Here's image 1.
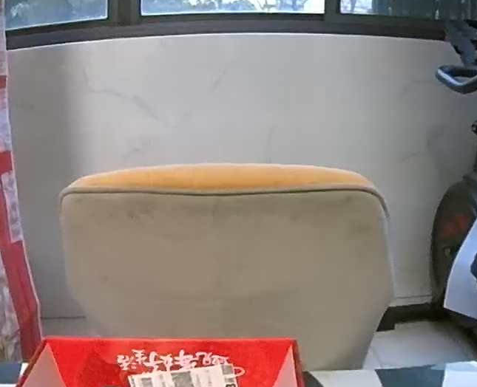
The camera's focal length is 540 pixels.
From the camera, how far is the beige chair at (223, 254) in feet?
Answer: 2.2 feet
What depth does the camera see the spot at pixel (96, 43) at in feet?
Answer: 6.0 feet
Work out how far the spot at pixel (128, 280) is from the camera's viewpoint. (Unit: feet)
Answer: 2.4 feet
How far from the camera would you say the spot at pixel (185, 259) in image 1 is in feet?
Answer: 2.3 feet
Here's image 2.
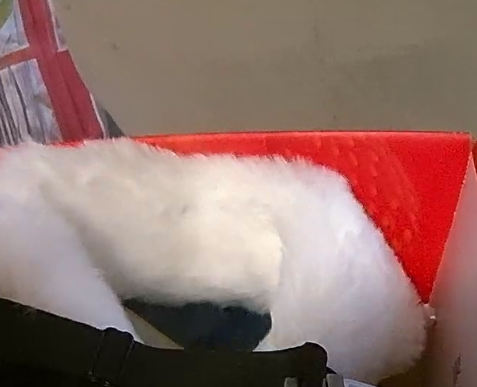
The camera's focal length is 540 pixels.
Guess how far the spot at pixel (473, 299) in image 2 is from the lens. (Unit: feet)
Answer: 0.7 feet
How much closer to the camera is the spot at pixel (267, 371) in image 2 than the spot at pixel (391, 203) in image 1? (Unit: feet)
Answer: 6.1 feet
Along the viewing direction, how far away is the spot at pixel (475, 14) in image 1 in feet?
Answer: 6.6 feet
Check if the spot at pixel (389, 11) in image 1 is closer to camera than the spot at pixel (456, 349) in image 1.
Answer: No
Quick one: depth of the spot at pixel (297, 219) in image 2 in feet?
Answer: 0.8 feet
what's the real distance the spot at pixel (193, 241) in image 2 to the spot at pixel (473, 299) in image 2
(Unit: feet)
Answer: 0.4 feet
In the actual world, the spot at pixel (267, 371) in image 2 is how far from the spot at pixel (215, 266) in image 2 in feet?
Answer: 0.4 feet
